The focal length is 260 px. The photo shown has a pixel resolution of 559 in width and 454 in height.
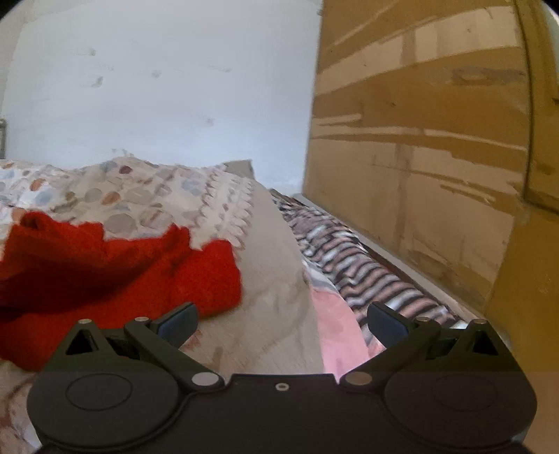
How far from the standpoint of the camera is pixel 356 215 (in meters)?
0.983

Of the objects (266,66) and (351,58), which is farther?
(266,66)

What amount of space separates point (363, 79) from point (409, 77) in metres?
0.299

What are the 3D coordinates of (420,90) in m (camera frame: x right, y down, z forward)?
(0.401, -0.436, 0.590)

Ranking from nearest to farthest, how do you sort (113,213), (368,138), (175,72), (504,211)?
(504,211), (113,213), (368,138), (175,72)

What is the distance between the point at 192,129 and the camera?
1351 millimetres

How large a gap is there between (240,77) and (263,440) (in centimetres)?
163.5

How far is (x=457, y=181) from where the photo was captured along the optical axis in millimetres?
512

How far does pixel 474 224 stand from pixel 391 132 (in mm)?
428

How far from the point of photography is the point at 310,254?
1.927 feet

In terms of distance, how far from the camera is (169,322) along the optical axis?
0.097 m

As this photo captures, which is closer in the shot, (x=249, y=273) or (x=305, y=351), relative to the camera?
(x=305, y=351)

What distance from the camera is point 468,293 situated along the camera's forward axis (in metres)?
0.476

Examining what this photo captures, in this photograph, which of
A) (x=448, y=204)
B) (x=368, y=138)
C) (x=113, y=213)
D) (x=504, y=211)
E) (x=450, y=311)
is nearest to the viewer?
(x=450, y=311)

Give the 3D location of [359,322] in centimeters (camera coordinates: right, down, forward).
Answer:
(10.3, 11.0, 33.1)

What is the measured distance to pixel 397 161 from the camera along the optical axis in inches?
28.90

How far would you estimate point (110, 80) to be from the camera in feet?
3.608

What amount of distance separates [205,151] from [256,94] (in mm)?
457

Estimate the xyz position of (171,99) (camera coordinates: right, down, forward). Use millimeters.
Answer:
(-646, -823, 1256)

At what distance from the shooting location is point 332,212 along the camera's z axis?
3.907 feet

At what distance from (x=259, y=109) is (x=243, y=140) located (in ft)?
0.705

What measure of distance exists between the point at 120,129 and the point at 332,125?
121.4 cm
